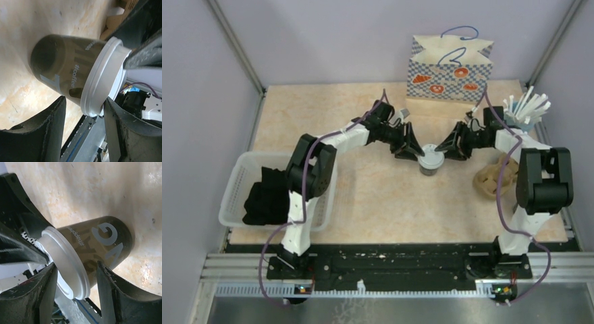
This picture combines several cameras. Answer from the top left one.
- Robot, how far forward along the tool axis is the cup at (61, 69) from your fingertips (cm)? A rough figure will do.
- About 2 centimeters.
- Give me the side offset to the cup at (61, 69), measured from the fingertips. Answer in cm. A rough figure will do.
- Left by 2 centimeters.
